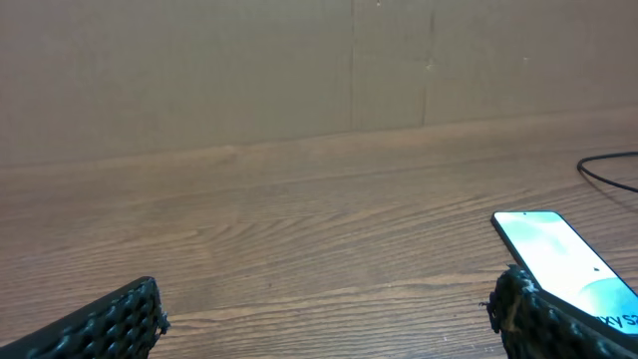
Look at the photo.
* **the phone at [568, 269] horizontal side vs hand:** right
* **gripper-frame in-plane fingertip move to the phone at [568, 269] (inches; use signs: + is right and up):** (9.1, -5.3)
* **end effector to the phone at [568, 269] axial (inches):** 6.3
